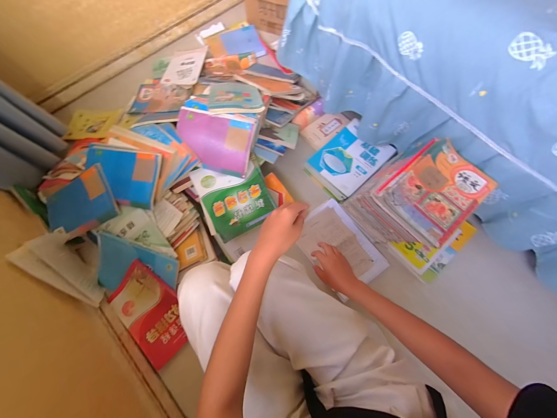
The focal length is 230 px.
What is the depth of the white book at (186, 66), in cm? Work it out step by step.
Endpoints: (161, 82), (206, 47)
Real size: about 27.4 cm
Size in pixels = sqrt((206 - 161)^2 + (82 - 47)^2) = 57 px
Depth = focal length * real size / size in pixels = 230 * 27.4 / 57 = 110.6 cm
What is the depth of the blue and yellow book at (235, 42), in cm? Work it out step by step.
Endpoints: (209, 52), (260, 38)
Real size: about 26.8 cm
Size in pixels = sqrt((260 - 209)^2 + (52 - 38)^2) = 53 px
Depth = focal length * real size / size in pixels = 230 * 26.8 / 53 = 116.3 cm
